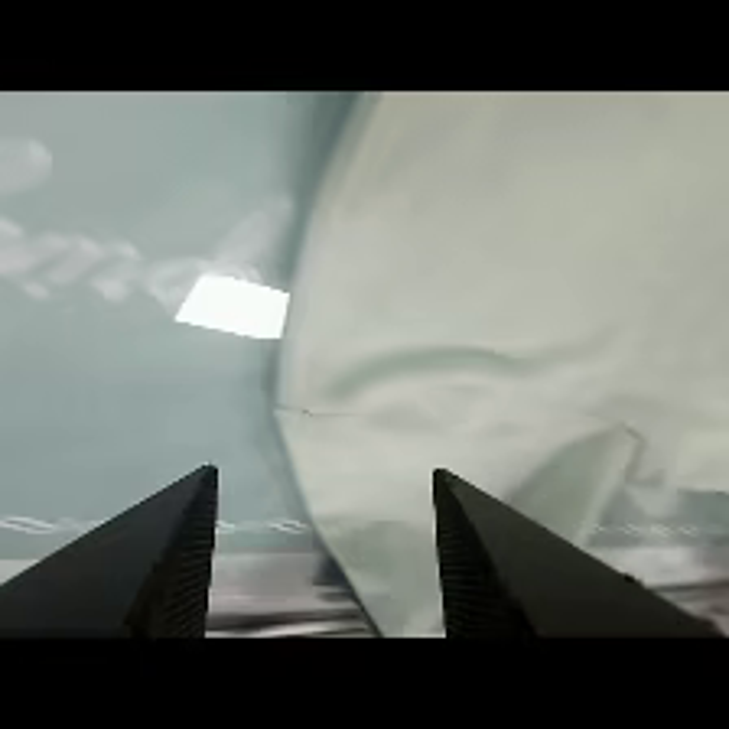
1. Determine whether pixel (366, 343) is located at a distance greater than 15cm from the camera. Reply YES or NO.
YES
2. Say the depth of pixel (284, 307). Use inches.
Approximately 9.6in.
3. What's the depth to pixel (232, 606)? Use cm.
36.3cm.
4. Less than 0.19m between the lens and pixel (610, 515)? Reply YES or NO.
NO
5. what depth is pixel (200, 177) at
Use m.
Roughly 0.202m from the viewpoint.
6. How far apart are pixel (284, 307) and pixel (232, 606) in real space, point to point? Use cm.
Around 17.8cm.
